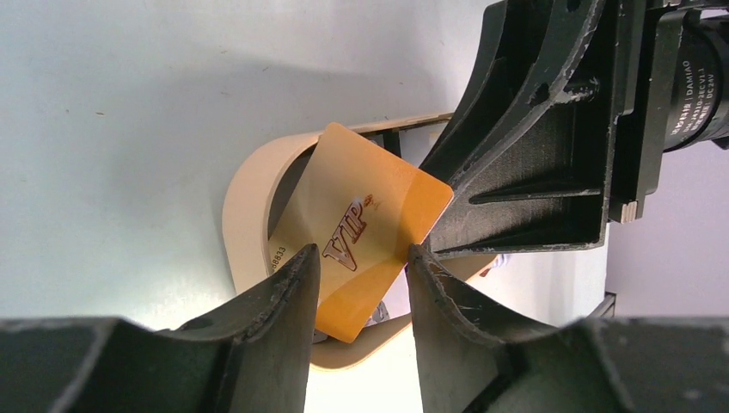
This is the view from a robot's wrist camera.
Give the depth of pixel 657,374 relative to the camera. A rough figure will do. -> The estimated depth of pixel 657,374 from the camera is 30 millimeters.
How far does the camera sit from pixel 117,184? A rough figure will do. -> The distance between the camera and pixel 117,184 comes out to 131 millimeters.
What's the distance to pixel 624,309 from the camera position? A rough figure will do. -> Pixel 624,309 appears at a camera distance of 699 millimeters.
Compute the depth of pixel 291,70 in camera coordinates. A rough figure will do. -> The range from the camera to pixel 291,70 is 176 millimeters.
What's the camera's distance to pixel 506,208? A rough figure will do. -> From the viewpoint of this photo, pixel 506,208 is 154 millimeters away.
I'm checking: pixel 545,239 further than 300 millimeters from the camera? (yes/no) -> No
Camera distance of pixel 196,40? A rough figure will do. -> In this image, the depth of pixel 196,40 is roughly 144 millimeters.
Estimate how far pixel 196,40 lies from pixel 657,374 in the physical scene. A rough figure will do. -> In the real scene, pixel 657,374 and pixel 196,40 are separated by 166 millimeters, point to point.
